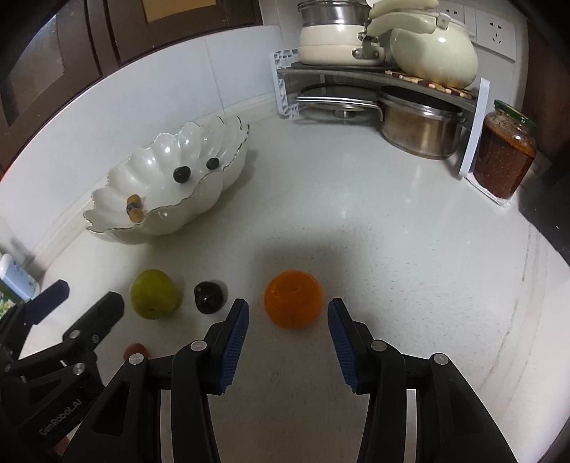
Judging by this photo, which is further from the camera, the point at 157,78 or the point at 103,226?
the point at 157,78

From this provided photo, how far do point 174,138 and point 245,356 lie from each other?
39.9 centimetres

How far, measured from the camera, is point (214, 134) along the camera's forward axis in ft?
1.103

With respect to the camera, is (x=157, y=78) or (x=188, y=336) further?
(x=157, y=78)

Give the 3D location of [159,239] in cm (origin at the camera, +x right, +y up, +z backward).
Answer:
(-17.1, 0.7, -25.8)

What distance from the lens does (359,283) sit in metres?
0.185

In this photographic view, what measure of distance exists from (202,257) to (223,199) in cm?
9.6

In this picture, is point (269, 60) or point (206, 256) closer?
point (206, 256)

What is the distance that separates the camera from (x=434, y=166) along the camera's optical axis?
0.284 m

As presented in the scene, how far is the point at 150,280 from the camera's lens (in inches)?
6.48

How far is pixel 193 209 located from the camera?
22.0cm

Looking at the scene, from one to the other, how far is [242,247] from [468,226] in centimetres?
27.3

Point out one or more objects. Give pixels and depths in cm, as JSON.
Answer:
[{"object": "bench", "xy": [392, 232], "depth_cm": 21.5}, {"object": "dark plum", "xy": [209, 296], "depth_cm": 17.4}]

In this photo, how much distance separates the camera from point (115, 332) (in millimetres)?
177

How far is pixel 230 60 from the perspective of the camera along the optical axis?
0.334m

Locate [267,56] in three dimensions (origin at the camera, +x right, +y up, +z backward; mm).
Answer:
(-49, 436, -369)

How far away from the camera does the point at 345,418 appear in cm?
11.7

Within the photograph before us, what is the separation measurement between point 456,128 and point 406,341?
1.117ft
